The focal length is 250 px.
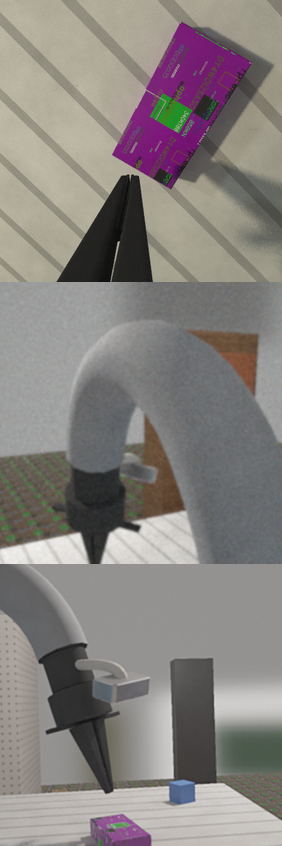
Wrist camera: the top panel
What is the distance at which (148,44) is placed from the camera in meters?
0.184

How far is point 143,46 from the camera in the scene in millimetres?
185

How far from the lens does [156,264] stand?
0.766 feet

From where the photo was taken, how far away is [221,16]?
16.8 centimetres

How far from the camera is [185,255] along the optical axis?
224mm

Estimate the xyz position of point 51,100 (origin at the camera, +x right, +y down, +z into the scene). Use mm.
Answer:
(-73, -33, 214)

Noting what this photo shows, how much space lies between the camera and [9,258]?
27.4 centimetres

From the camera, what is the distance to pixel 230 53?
0.151m

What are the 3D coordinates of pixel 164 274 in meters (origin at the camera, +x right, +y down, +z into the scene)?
(0.022, 0.123, 0.234)

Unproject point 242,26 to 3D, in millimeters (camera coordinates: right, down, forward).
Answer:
(68, -77, 166)

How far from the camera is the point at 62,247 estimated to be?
0.254 metres

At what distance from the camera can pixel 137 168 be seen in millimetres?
186

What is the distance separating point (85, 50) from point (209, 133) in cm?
11.3
